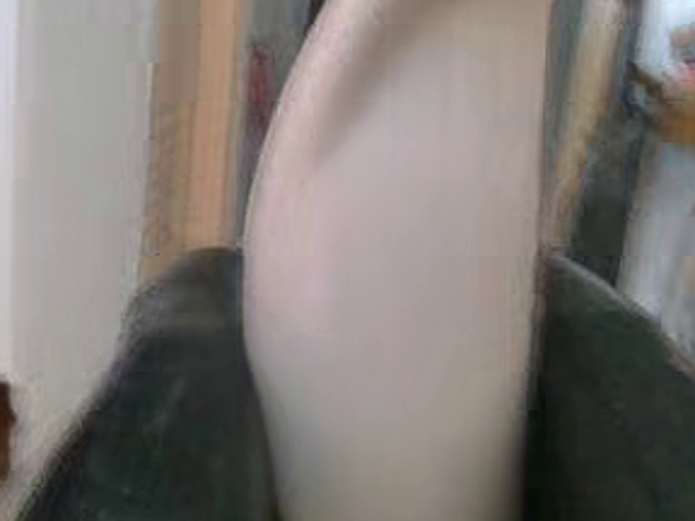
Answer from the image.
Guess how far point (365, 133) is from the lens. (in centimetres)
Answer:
6.2 cm
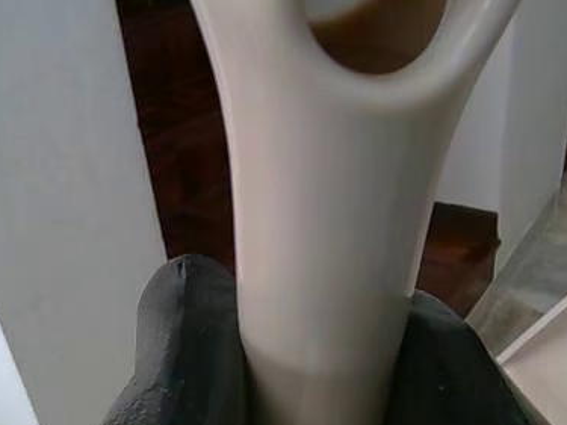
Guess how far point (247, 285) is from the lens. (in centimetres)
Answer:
7.0 cm
